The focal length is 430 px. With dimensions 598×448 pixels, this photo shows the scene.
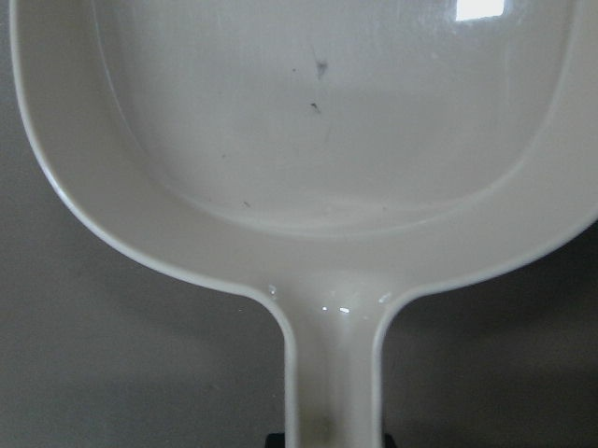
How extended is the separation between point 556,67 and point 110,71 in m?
0.19

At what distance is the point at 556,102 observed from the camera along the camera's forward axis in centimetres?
17.9

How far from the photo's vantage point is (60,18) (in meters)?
0.18

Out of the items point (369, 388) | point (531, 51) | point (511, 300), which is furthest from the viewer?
point (511, 300)

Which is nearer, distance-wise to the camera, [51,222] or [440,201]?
[440,201]

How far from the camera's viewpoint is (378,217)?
0.610ft

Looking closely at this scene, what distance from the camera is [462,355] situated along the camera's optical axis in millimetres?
221

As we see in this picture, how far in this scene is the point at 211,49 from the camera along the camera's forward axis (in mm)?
195

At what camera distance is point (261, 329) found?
0.22 meters

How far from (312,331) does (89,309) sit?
0.14 meters

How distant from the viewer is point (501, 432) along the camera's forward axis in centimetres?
22.3

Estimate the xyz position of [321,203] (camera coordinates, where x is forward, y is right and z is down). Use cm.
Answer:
(19.0, 1.0, -1.0)

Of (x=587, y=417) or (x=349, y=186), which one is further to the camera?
(x=587, y=417)

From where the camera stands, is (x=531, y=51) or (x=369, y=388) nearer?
(x=369, y=388)

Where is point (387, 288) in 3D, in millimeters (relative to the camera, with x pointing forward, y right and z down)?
(146, 30, 21)

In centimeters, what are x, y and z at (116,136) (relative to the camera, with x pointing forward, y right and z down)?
(19.2, -8.1, -4.0)

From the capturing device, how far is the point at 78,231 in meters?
0.22

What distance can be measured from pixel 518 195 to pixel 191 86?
146 mm

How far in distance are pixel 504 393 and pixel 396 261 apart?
11.8 cm

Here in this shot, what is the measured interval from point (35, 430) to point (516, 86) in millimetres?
292

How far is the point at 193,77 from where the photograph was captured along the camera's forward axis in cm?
19.7

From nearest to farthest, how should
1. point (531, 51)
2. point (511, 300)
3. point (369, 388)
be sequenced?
point (369, 388), point (531, 51), point (511, 300)

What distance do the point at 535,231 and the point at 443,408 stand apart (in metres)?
0.12
